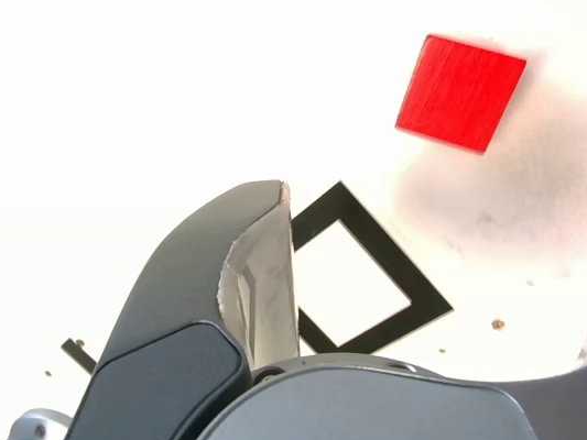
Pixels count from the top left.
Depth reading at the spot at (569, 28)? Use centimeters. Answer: around 19.4 centimeters
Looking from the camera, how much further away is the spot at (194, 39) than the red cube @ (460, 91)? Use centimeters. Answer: around 5.6 centimeters
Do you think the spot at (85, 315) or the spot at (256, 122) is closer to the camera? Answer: the spot at (256, 122)
